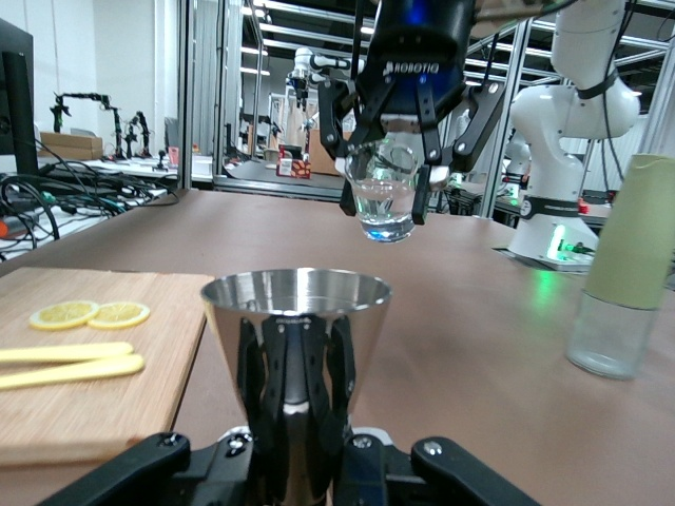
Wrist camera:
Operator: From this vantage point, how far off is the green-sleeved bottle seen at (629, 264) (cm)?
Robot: I'd say 40.9 cm.
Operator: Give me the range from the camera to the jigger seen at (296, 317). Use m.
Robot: Depth: 0.090 m.
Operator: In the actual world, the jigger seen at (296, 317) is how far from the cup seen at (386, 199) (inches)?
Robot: Straight line: 8.8 in.
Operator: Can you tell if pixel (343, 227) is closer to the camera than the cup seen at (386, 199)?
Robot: No.
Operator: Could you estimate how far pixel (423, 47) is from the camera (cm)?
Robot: Depth: 30.8 cm.
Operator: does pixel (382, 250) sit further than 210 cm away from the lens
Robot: No.
